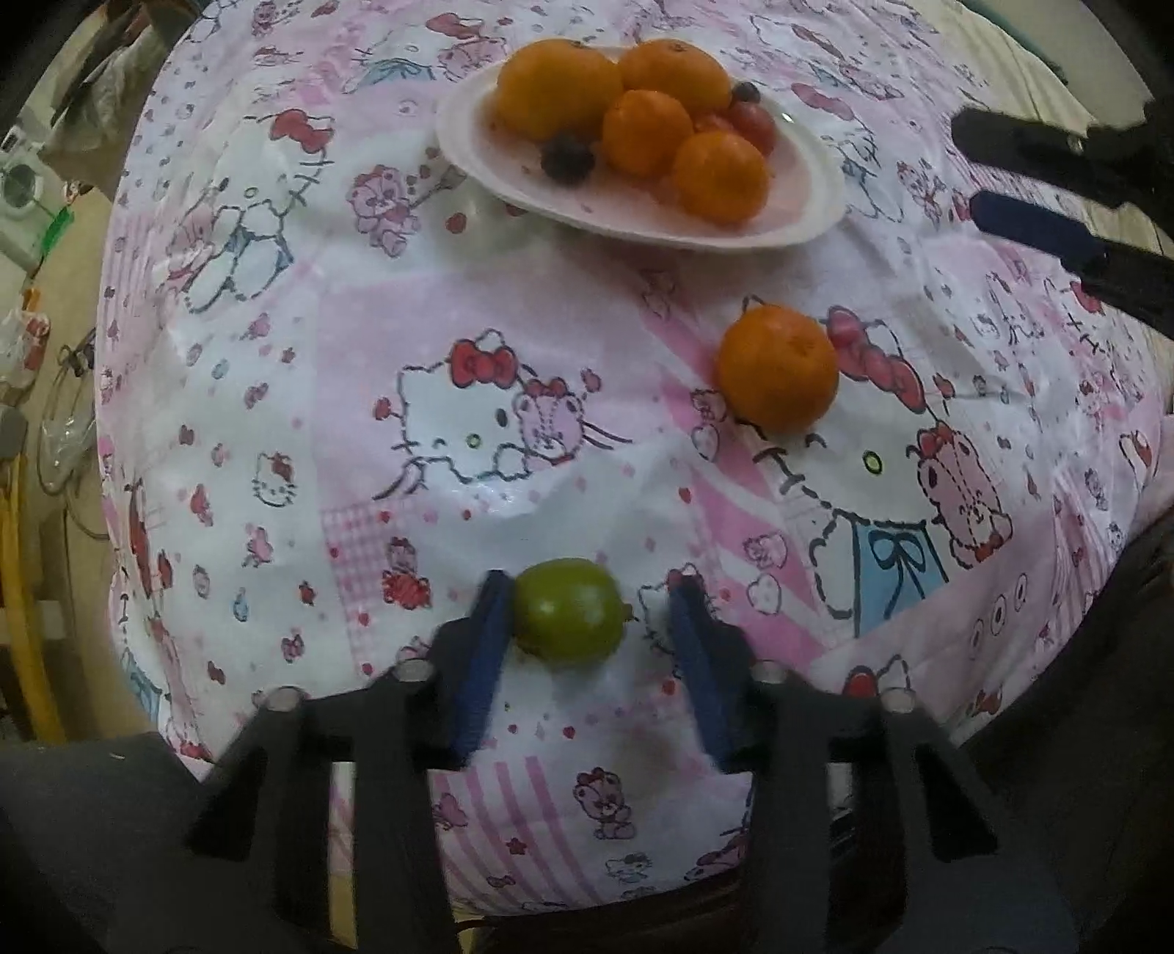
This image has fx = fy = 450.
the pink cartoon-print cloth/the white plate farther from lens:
the white plate
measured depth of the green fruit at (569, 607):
10.7 centimetres
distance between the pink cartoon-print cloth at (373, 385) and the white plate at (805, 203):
19.9 centimetres
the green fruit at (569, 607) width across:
2.8 centimetres
